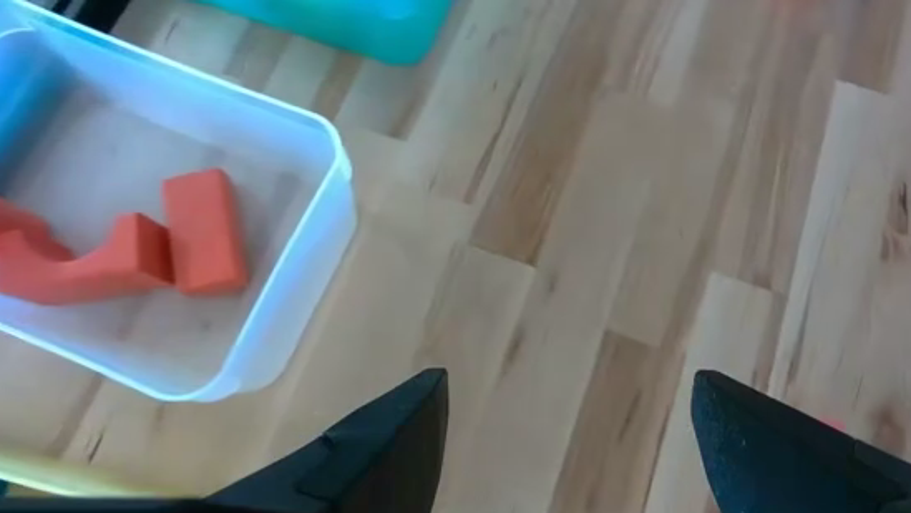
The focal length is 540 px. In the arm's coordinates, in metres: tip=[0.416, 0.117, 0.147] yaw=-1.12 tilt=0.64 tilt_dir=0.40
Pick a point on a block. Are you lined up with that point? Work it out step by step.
Block: at (201, 206)
Spot straight below the gripper: (544, 435)
Error right in the picture ~ -0.167 m
Error up in the picture ~ 0.107 m
Picture right, in the arm's axes = (cos(yaw), sin(yaw)) = (cos(-1.12), sin(-1.12)) = (0.436, -0.900)
Picture up, in the arm's axes = (-sin(yaw), cos(yaw)) = (0.900, 0.436)
Move = error right * picture right + error up * picture up = -0.167 * (0.436, -0.900) + 0.107 * (0.900, 0.436) = (0.023, 0.197) m
New position = tip + move = (0.416, 0.117) + (0.023, 0.197) = (0.439, 0.314) m
Distance to move = sqrt(0.023**2 + 0.197**2) = 0.198 m
Lined up (within 0.02 m)? 0.198 >= 0.02, so no
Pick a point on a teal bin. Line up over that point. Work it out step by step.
Teal bin: at (385, 30)
Spot straight below the gripper: (544, 435)
Error right in the picture ~ -0.081 m
Error up in the picture ~ 0.198 m
Picture right, in the arm's axes = (cos(yaw), sin(yaw)) = (cos(-1.12), sin(-1.12)) = (0.436, -0.900)
Picture up, in the arm's axes = (-sin(yaw), cos(yaw)) = (0.900, 0.436)
Move = error right * picture right + error up * picture up = -0.081 * (0.436, -0.900) + 0.198 * (0.900, 0.436) = (0.143, 0.159) m
New position = tip + move = (0.416, 0.117) + (0.143, 0.159) = (0.559, 0.276) m
Distance to move = sqrt(0.143**2 + 0.159**2) = 0.214 m
Lined up before the move (within 0.02 m)? 0.214 >= 0.02, so no
